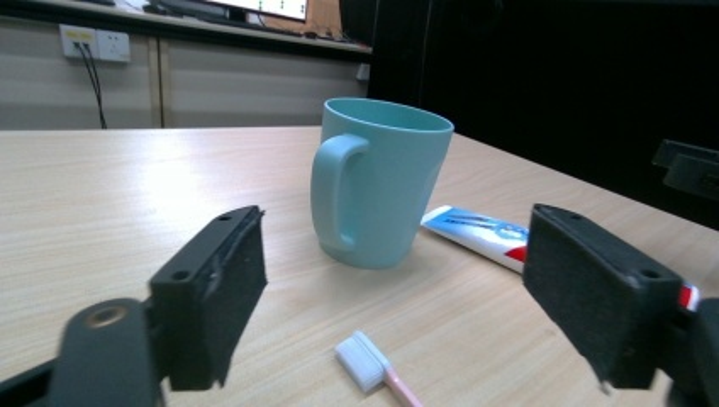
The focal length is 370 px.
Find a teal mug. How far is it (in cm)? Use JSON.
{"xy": [380, 153], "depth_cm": 20.9}
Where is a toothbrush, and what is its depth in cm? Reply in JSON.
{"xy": [368, 367], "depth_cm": 17.0}
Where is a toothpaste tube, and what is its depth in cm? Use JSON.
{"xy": [487, 234], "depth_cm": 28.8}
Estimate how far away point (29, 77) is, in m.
1.059
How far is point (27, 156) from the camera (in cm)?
32.1
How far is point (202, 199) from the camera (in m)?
0.304
